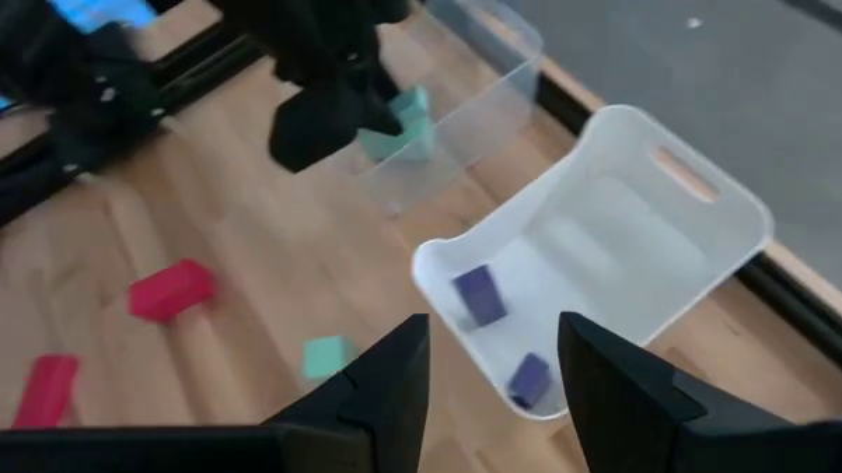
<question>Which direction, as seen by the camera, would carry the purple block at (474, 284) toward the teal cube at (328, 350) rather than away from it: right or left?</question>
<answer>left</answer>
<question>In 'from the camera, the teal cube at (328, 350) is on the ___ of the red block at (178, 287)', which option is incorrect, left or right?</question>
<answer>left</answer>
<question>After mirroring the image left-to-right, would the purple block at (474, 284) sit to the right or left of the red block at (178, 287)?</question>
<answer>left</answer>
